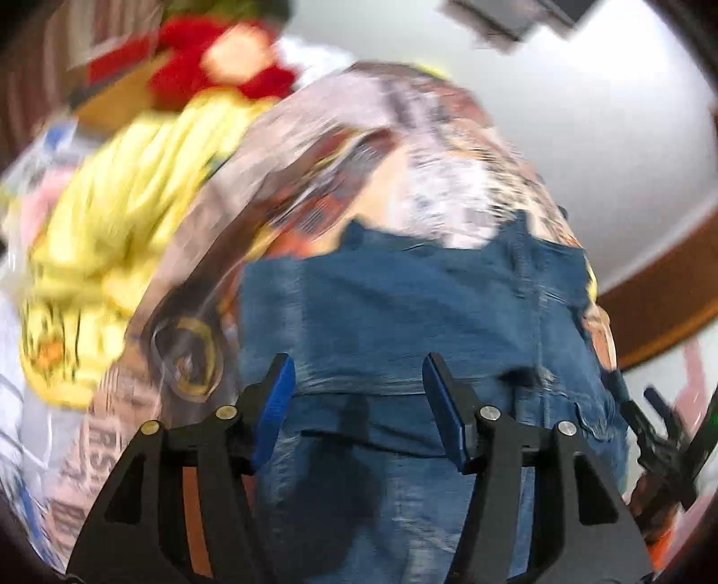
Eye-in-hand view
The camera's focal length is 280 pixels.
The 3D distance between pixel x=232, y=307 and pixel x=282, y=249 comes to 6.9 cm.
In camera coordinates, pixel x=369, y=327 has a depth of 18.5 cm.
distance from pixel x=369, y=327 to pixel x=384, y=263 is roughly 5.8 cm
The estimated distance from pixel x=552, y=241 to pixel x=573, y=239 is 32.1 cm.
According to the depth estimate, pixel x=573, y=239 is 56.5 cm from the camera.
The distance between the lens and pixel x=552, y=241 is 37.2 cm.
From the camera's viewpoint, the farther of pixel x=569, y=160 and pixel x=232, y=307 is pixel x=569, y=160.
